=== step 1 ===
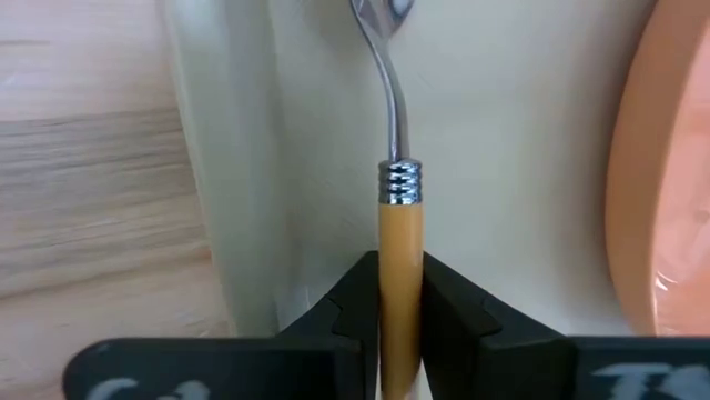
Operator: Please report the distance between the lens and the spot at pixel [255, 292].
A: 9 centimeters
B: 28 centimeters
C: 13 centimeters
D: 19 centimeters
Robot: A
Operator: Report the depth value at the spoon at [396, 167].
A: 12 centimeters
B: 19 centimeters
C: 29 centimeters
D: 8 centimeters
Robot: D
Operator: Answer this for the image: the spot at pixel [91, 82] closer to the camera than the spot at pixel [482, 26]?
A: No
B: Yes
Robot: B
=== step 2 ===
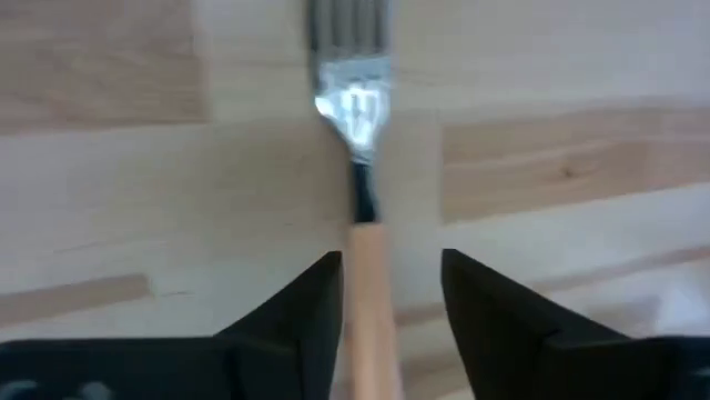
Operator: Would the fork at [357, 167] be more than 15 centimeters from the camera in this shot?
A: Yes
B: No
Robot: B
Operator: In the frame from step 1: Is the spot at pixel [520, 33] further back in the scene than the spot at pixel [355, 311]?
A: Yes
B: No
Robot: A
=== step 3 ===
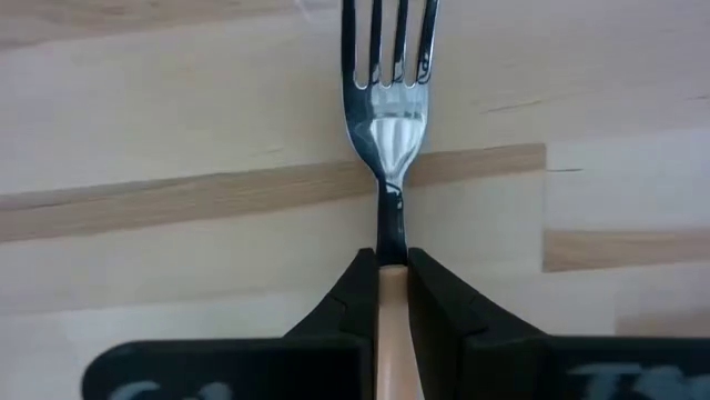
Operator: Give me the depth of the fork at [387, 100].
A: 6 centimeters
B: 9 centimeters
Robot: B
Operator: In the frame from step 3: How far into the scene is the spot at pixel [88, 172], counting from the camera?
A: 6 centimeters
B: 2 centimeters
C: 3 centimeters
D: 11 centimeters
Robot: D
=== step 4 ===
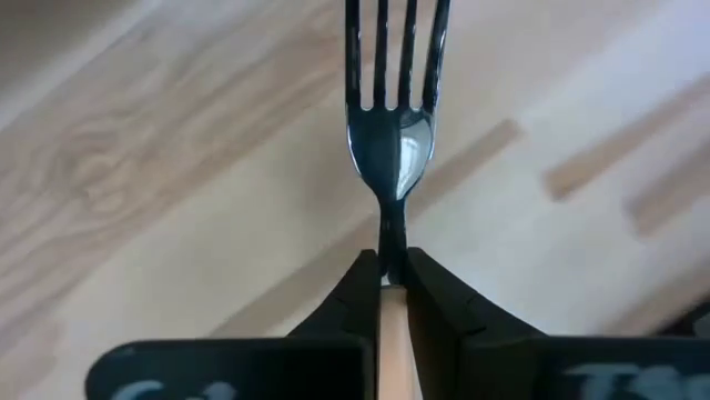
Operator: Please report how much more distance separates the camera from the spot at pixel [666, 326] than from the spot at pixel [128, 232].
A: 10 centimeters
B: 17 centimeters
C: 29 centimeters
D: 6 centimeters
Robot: D
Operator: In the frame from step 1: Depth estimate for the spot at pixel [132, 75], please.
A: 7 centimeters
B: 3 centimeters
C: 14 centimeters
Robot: A
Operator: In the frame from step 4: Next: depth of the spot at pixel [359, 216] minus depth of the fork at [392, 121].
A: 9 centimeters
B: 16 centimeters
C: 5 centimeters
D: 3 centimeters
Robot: D
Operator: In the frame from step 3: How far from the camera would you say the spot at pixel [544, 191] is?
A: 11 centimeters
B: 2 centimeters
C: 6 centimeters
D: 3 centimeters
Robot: A
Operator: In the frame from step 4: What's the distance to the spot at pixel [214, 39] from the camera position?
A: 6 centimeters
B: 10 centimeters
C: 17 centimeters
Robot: B
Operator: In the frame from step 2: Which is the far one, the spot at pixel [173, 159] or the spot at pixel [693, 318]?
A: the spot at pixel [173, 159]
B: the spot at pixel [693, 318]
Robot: B
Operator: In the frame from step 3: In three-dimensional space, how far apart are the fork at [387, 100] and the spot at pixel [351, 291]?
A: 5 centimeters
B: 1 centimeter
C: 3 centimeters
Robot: A
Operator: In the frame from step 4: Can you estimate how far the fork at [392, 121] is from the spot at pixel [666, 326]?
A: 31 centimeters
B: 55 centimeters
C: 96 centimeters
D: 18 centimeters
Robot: D
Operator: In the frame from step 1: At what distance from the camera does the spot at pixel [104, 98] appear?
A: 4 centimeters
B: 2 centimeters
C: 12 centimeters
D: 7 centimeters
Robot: D
